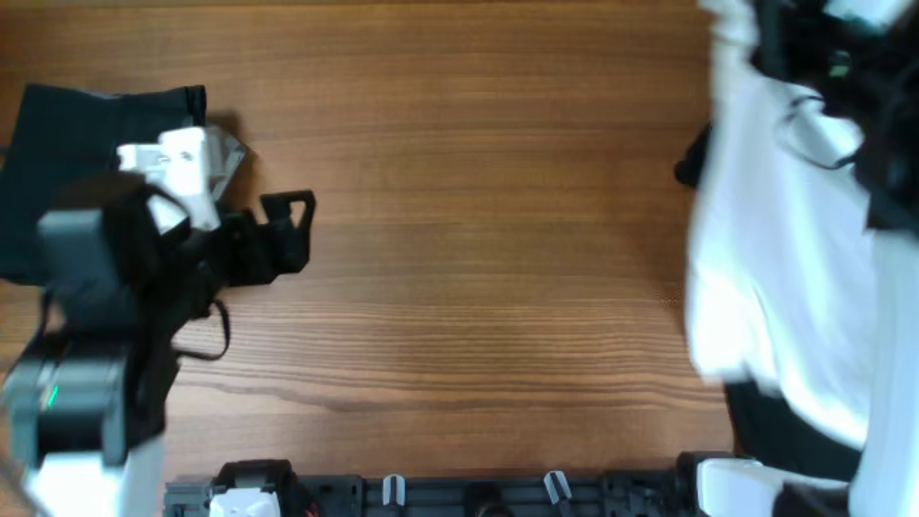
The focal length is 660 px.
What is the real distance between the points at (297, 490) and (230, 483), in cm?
8.2
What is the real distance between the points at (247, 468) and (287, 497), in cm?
5.3
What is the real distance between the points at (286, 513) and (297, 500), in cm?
2.2
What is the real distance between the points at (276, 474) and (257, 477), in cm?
1.9
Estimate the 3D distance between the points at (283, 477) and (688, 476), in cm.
43.5
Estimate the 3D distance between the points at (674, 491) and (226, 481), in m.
0.477
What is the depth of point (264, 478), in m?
0.681
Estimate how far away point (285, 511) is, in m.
0.699
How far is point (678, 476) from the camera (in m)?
0.707
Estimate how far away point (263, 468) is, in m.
0.699
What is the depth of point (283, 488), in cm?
69.8
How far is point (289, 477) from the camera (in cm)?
70.7
